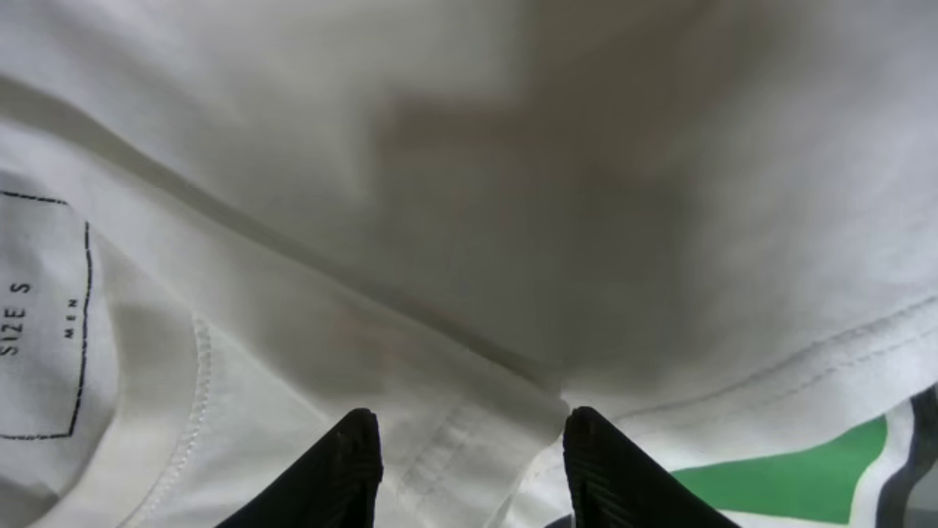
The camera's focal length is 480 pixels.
**What would it take, sideways and vertically, for the arm to point at the creased T-shirt at <500, 211>? Answer in mm. Just the number. Use signs: + is right and up.**
[7, 37]

**How far does the arm still need to advance before the fingertips are even with the creased T-shirt at <500, 211>? Answer in mm. Just the number.**
27

